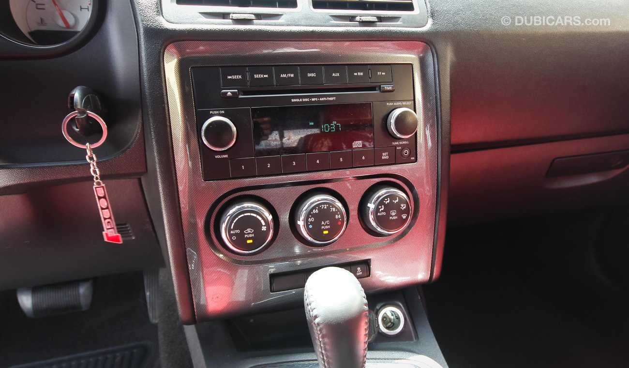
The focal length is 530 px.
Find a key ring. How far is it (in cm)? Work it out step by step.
Position in the image: (91, 115)
Edge pixels: (61, 126), (106, 132)
Size in pixels = √((106 - 61)² + (132 - 126)²) = 45 px
Real size ≈ 3.5 cm
Depth = focal length · real size / size in pixels = 530 · 3.5 / 45 = 41.2 cm
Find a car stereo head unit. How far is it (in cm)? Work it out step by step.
Position in the image: (302, 119)
Edge pixels: (197, 122), (415, 113)
Size in pixels = √((415 - 197)² + (122 - 113)²) = 218 px
Real size ≈ 17.9 cm
Depth = focal length · real size / size in pixels = 530 · 17.9 / 218 = 43.5 cm
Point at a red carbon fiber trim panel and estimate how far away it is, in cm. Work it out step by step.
Position in the image: (287, 253)
Edge pixels: (183, 215), (440, 147)
Size in pixels = √((440 - 183)² + (215 - 147)²) = 266 px
Real size ≈ 22.3 cm
Depth = focal length · real size / size in pixels = 530 · 22.3 / 266 = 44.4 cm
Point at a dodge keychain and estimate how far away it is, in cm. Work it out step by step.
Position in the image: (97, 182)
Edge pixels: (77, 111), (113, 242)
Size in pixels = √((113 - 77)² + (242 - 111)²) = 136 px
Real size ≈ 11.2 cm
Depth = focal length · real size / size in pixels = 530 · 11.2 / 136 = 43.6 cm
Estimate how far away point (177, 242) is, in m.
0.421
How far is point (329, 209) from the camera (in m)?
0.436
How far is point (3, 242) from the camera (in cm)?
50.4
